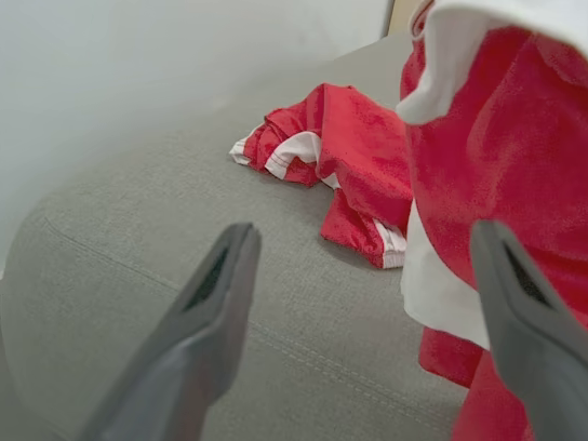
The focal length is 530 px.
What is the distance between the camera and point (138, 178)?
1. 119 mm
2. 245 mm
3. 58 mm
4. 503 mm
4.
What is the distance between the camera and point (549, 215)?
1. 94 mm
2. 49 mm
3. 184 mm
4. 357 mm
3.
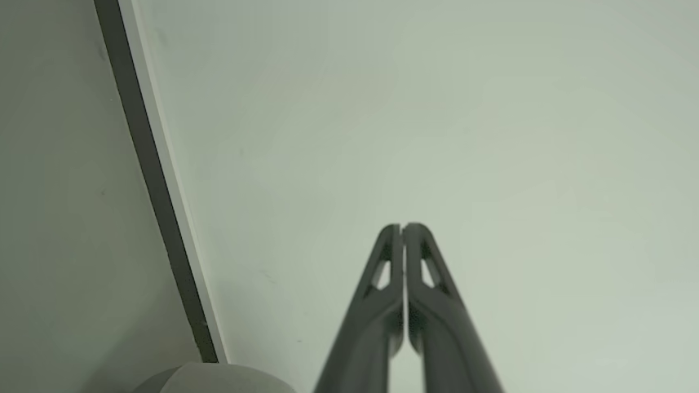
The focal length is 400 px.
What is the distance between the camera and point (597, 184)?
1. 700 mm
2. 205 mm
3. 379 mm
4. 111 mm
1.
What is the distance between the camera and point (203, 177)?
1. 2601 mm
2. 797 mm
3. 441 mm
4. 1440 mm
2.
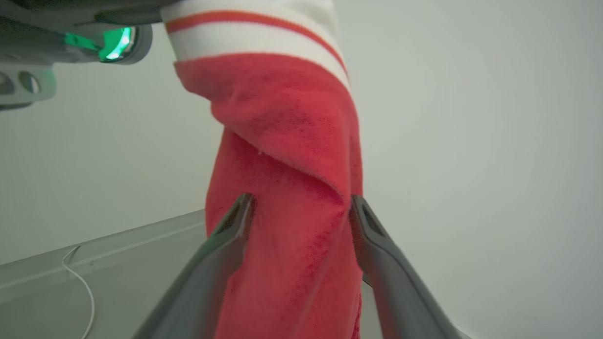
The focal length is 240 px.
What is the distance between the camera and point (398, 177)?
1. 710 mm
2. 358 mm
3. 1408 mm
1.
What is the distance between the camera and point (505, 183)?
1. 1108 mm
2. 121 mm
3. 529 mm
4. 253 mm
3.
